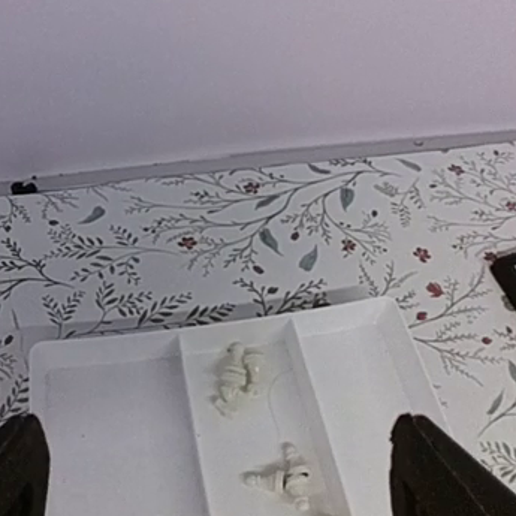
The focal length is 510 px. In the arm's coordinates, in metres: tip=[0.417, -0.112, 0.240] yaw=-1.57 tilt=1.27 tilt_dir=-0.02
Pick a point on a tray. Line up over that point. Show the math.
Tray: pixel (102, 464)
Going straight down, the gripper lands: below the image
Offset right in the image ≈ -0.062 m
Offset up in the image ≈ 0.060 m
Image right, in the arm's axes = (cos(yaw), sin(yaw)) = (cos(-1.57), sin(-1.57)) = (0.001, -1.000)
Image up, in the arm's axes = (-sin(yaw), cos(yaw)) = (1.000, 0.001)
Move = offset right * image right + offset up * image up = -0.062 * (0.001, -1.000) + 0.060 * (1.000, 0.001) = (0.060, 0.062) m
Target = tip + move = (0.417, -0.112) + (0.060, 0.062) = (0.477, -0.050) m
Length of the move = sqrt(0.060^2 + 0.062^2) = 0.086 m
Lined up before moving (within 0.02 m)? 0.086 >= 0.02, so no
